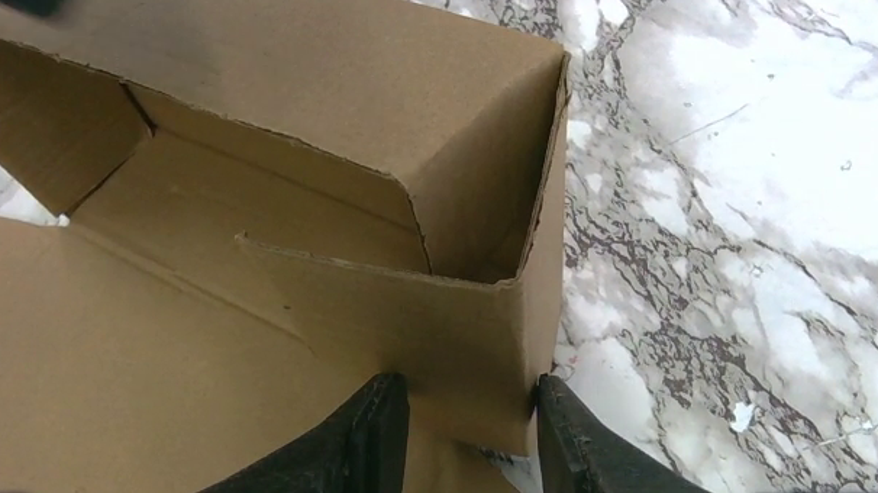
In the photo, the box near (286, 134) is found to the left of the gripper.
The camera sees the box at a depth of 10.3 centimeters.
